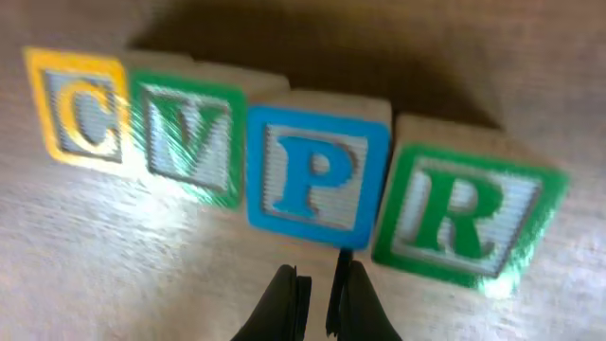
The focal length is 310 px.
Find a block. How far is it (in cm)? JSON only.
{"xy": [474, 190], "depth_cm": 5.9}
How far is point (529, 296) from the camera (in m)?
0.096
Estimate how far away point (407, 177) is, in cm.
6.2
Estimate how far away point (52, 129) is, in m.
0.084
